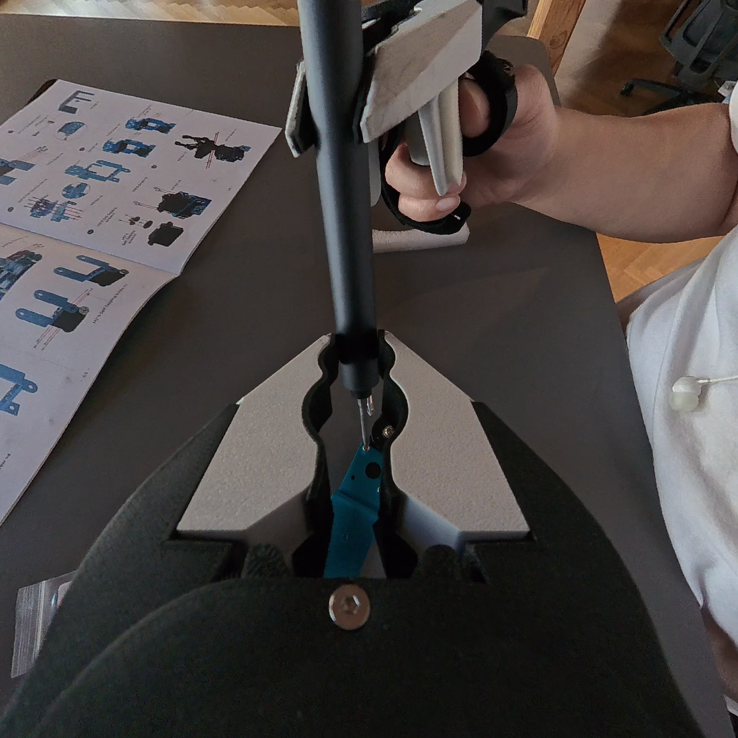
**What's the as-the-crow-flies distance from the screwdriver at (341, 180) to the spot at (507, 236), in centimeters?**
25.2

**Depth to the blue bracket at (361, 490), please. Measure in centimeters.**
16.8

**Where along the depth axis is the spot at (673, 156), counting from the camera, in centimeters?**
25.9

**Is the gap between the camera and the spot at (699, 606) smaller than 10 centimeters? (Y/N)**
N.

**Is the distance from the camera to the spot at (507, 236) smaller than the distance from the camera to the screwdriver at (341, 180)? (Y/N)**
N.

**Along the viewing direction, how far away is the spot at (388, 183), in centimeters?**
20.7

